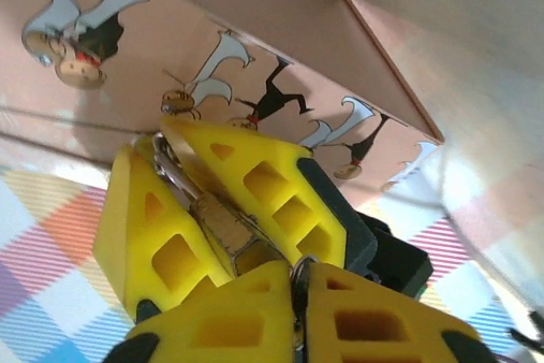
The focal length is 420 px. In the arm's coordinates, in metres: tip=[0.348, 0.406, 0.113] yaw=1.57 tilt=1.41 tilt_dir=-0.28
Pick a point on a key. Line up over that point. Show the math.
Key: pixel (298, 275)
Going straight down, the gripper lands: right of the picture
Offset right in the picture ~ -0.006 m
Offset up in the picture ~ 0.010 m
Picture right, in the arm's axes = (cos(yaw), sin(yaw)) = (cos(1.57), sin(1.57)) = (0.001, 1.000)
Picture up, in the arm's axes = (-sin(yaw), cos(yaw)) = (-1.000, 0.001)
Move = offset right * picture right + offset up * picture up = -0.006 * (0.001, 1.000) + 0.010 * (-1.000, 0.001) = (-0.010, -0.006) m
Goal = tip + move = (0.348, 0.406) + (-0.010, -0.006) = (0.338, 0.400) m
Length of the move = sqrt((-0.010)**2 + (-0.006)**2) = 0.012 m
Lined up before the move (within 0.02 m)? 0.012 < 0.02, so yes
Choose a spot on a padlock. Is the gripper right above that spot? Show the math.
Padlock: pixel (226, 229)
Going straight down, the gripper lands: right of the picture
Offset right in the picture ~ -0.017 m
Offset up in the picture ~ -0.008 m
Picture right, in the arm's axes = (cos(yaw), sin(yaw)) = (cos(1.57), sin(1.57)) = (0.001, 1.000)
Picture up, in the arm's axes = (-sin(yaw), cos(yaw)) = (-1.000, 0.001)
Move = offset right * picture right + offset up * picture up = -0.017 * (0.001, 1.000) + (-0.008) * (-1.000, 0.001) = (0.008, -0.017) m
Goal = tip + move = (0.348, 0.406) + (0.008, -0.017) = (0.356, 0.389) m
Length of the move = sqrt(0.008**2 + (-0.017)**2) = 0.019 m
Lined up (within 0.02 m)? 0.019 < 0.02, so yes
